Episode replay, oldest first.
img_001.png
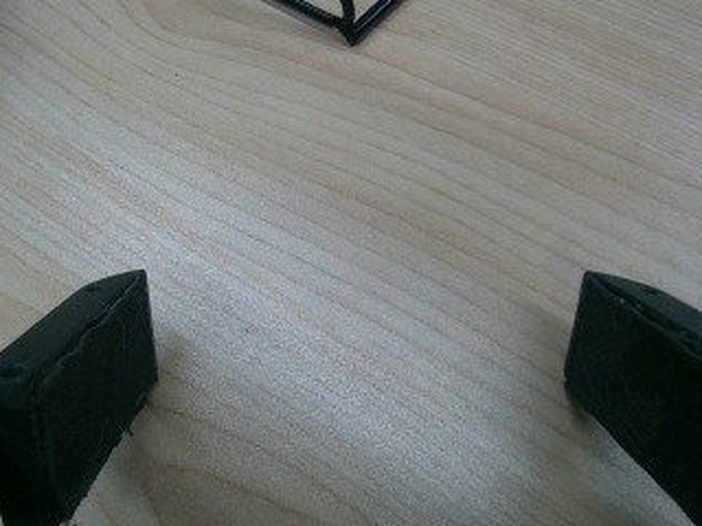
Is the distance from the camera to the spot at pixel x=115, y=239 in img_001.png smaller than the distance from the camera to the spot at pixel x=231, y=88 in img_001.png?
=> yes
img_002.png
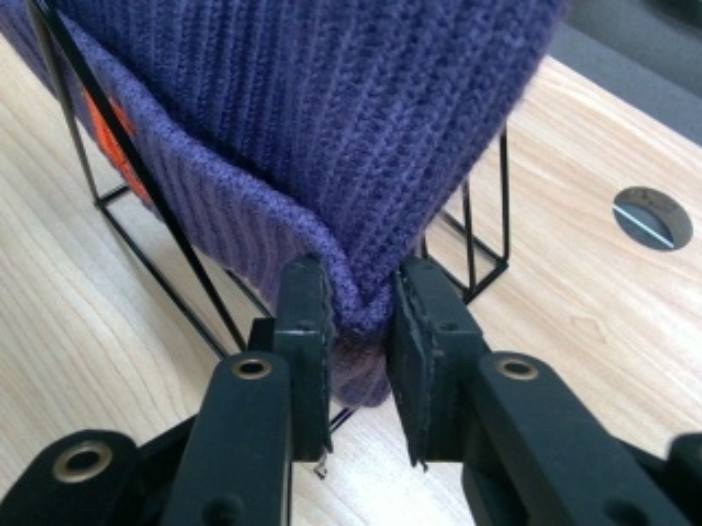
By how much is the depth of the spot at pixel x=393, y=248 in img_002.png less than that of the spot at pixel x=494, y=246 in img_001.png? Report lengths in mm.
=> 29 millimeters
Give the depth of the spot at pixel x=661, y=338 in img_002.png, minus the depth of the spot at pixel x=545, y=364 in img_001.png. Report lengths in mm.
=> 173 millimeters
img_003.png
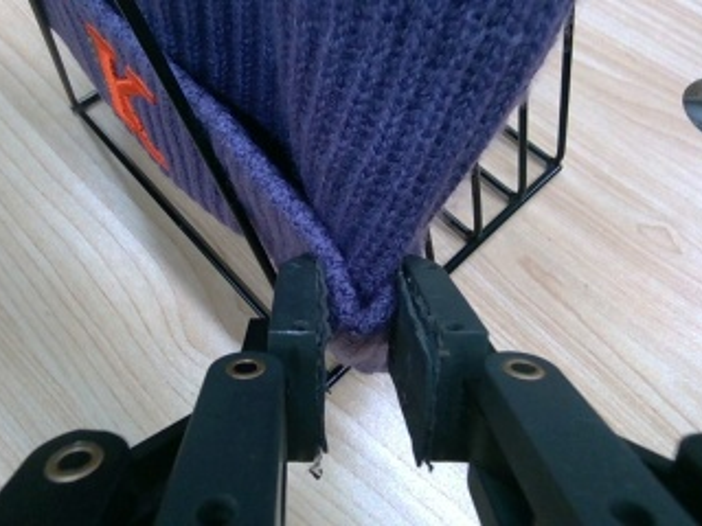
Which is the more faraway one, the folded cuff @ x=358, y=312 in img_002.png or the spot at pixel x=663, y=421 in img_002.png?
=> the spot at pixel x=663, y=421 in img_002.png
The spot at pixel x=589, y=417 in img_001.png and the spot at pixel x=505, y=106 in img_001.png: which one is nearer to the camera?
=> the spot at pixel x=589, y=417 in img_001.png
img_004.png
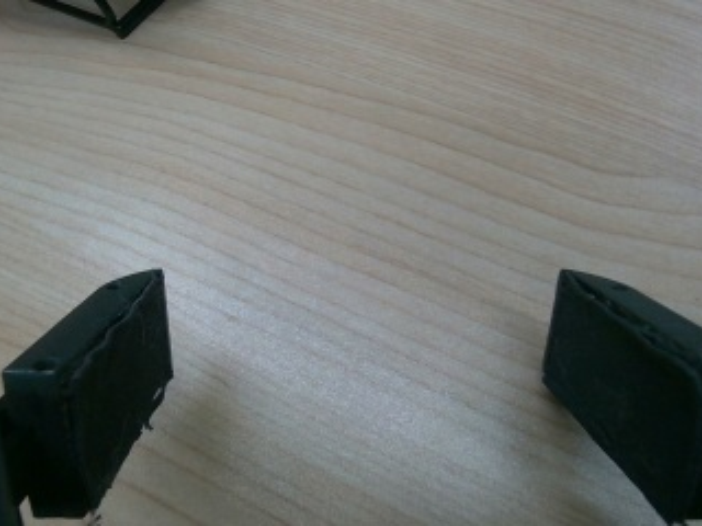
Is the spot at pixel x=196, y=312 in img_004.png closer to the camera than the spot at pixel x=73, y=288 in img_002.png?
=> yes
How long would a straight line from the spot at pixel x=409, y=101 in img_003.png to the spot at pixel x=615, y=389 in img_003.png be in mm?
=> 179 millimeters
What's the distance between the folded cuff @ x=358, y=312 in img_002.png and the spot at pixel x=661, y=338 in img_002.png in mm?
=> 257 millimeters
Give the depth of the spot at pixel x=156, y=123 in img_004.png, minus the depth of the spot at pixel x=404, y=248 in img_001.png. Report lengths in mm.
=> 32 millimeters
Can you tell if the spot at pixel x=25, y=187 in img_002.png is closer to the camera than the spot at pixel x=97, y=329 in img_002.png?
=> no
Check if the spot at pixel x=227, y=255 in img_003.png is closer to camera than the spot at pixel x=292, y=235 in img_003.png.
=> no
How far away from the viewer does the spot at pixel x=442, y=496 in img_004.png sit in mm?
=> 96 millimeters
